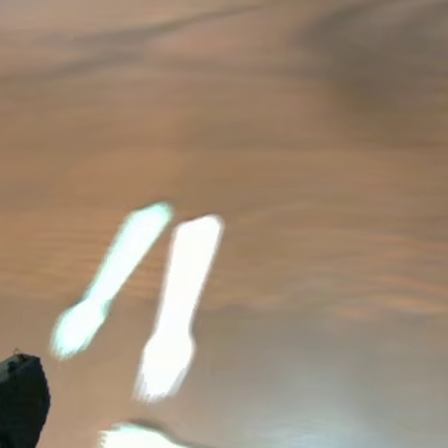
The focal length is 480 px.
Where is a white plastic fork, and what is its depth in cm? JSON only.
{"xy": [165, 360], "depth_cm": 42.1}
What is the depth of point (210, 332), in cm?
41.5
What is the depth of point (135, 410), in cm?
42.0
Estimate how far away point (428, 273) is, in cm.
38.0
